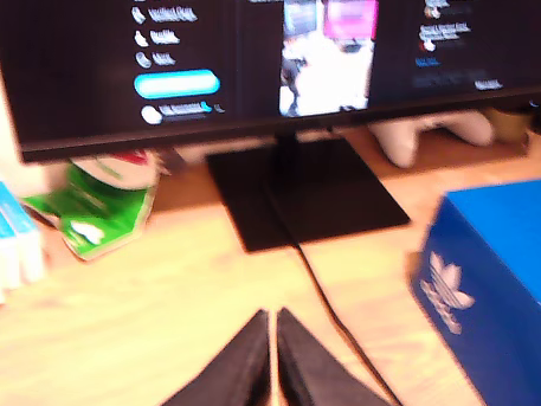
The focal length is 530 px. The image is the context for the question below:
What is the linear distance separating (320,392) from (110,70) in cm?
37.8

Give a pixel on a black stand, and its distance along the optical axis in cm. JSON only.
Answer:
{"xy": [307, 194], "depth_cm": 60.1}

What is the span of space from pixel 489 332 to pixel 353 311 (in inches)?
4.69

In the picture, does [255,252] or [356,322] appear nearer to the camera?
[356,322]

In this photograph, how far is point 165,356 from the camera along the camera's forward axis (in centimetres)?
42.4

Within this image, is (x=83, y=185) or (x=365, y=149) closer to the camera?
(x=83, y=185)

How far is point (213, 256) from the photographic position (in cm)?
52.3

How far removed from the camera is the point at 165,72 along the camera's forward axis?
43.1cm

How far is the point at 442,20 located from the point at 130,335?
1.272 feet

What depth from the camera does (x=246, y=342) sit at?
4.33 inches

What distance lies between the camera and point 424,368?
0.431 m

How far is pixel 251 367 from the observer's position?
0.326 ft

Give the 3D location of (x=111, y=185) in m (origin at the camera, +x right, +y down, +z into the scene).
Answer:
(-0.165, -0.019, 0.555)

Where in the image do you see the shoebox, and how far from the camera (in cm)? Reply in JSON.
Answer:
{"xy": [532, 295], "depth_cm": 34.6}

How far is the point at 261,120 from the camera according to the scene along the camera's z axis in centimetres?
48.0

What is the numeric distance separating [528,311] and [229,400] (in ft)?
1.045

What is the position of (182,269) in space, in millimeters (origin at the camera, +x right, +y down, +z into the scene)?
(-83, 63, 505)

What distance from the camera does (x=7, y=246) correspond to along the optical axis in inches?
17.47

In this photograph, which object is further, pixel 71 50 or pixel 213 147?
pixel 213 147
